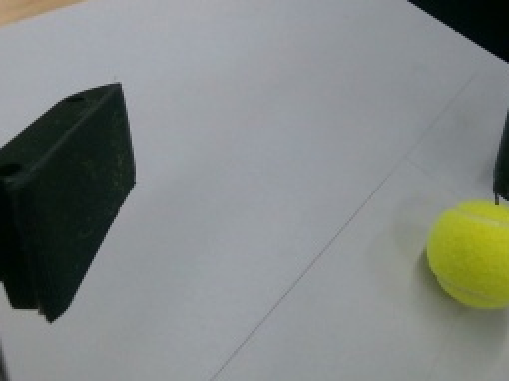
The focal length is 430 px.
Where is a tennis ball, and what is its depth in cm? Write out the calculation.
Position in the image: (482, 246)
Endpoints: (485, 202), (485, 308)
Size in pixels = 308 − 202 = 106 px
Physical size ≈ 6.3 cm
Distance = focal length × physical size / size in pixels = 430 × 6.3 / 106 = 25.6 cm
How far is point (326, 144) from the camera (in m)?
0.35
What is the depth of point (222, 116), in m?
0.34
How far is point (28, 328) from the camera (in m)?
0.21
